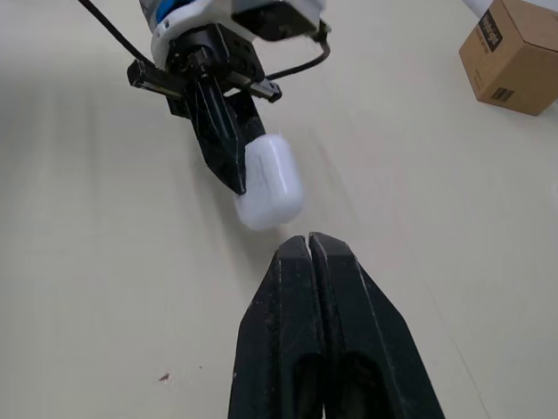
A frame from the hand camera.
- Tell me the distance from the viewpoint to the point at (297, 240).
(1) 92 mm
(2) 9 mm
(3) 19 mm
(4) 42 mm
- 1
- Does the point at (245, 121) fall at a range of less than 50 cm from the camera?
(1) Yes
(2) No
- 1
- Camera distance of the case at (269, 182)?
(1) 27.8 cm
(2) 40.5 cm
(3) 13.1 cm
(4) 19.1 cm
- 4
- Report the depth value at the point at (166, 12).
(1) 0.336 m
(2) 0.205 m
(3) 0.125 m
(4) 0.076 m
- 2
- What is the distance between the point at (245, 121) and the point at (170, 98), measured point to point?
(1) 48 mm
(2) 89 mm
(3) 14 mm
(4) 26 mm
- 1
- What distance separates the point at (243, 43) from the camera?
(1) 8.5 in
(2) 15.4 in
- 1
